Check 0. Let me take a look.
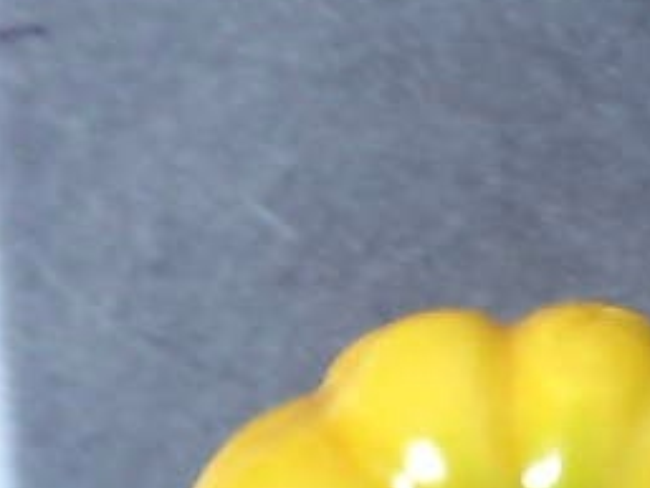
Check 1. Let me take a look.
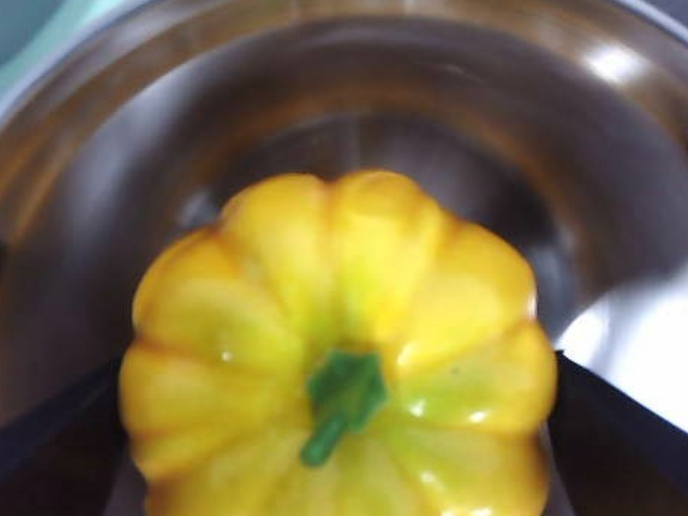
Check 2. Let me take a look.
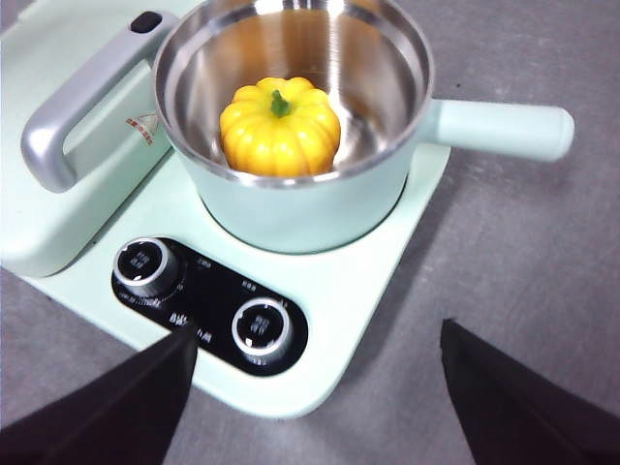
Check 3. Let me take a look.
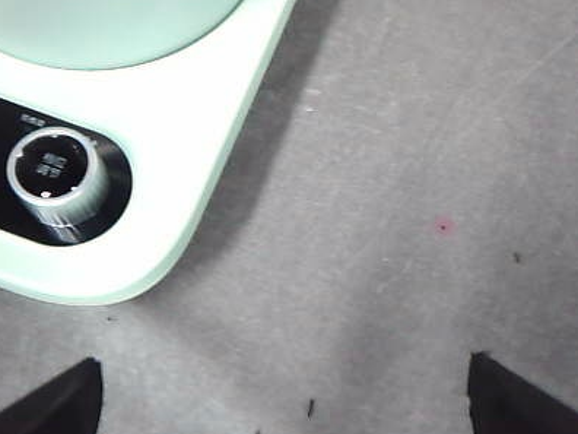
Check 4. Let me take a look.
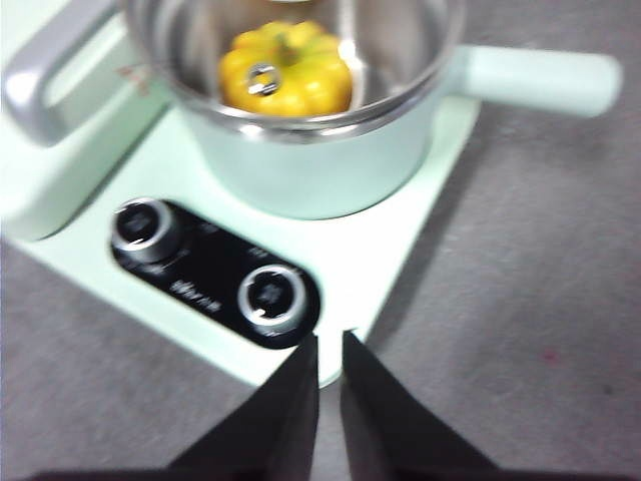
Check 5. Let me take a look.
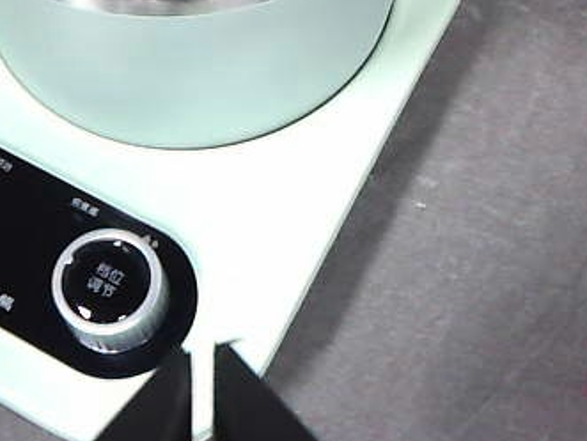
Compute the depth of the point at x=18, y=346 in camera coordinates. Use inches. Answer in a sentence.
The estimated depth of the point at x=18, y=346 from the camera is 9.5 inches.

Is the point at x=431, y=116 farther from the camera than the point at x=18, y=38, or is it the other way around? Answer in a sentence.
Of the pair the point at x=431, y=116 and the point at x=18, y=38, the one farther out is the point at x=431, y=116.

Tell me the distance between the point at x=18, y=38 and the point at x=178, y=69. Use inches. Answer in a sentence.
The real-world distance between the point at x=18, y=38 and the point at x=178, y=69 is approximately 2.0 inches.

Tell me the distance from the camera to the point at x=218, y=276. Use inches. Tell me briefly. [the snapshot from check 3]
The point at x=218, y=276 sits 12.1 inches from the camera.

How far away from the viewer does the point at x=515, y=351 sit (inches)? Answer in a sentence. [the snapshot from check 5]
Along the camera's viewing axis, the point at x=515, y=351 is 12.2 inches out.

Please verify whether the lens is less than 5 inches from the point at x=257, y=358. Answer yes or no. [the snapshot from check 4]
No

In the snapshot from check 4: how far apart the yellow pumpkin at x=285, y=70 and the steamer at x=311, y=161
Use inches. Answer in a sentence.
As the crow flies, the yellow pumpkin at x=285, y=70 to the steamer at x=311, y=161 is 2.7 inches.

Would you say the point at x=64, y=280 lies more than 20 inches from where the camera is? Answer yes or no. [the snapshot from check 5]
No

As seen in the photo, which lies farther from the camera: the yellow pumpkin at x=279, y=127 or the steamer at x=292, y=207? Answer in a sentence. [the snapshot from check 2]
Between the yellow pumpkin at x=279, y=127 and the steamer at x=292, y=207, the one lying at greater depth is the yellow pumpkin.

